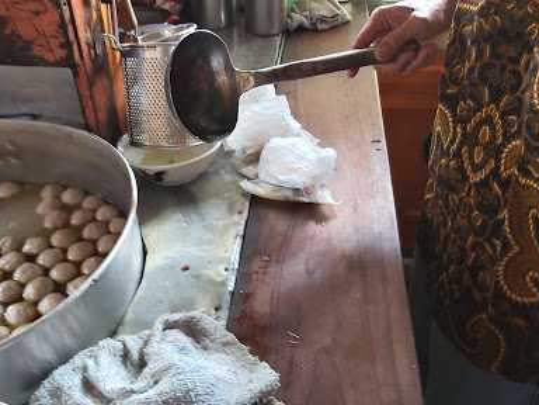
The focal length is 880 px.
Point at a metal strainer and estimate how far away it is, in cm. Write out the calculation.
Position in the image: (153, 90)
Opposite edges: (150, 33), (156, 146)
Size in the image = √((156 - 150)² + (146 - 33)²) = 113 px
Physical size ≈ 15.0 cm
Depth = focal length × physical size / size in the image = 880 × 15.0 / 113 = 116.8 cm
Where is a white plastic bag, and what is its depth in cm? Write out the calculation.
Position in the image: (278, 152)
Opposite edges: (240, 100), (319, 203)
Size in the image = √((319 - 240)² + (203 - 100)²) = 130 px
Physical size ≈ 17.1 cm
Depth = focal length × physical size / size in the image = 880 × 17.1 / 130 = 115.8 cm
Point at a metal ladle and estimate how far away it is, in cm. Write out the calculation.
Position in the image: (226, 83)
Opposite edges: (170, 92), (375, 58)
Size in the image = √((375 - 170)² + (92 - 58)²) = 208 px
Physical size ≈ 26.4 cm
Depth = focal length × physical size / size in the image = 880 × 26.4 / 208 = 111.7 cm
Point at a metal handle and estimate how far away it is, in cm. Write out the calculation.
Position in the image: (320, 65)
Opposite edges: (249, 80), (420, 45)
Size in the image = √((420 - 249)² + (80 - 45)²) = 175 px
Physical size ≈ 21.6 cm
Depth = focal length × physical size / size in the image = 880 × 21.6 / 175 = 108.6 cm
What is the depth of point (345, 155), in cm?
121.8
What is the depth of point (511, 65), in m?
0.93
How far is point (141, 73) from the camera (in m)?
1.15
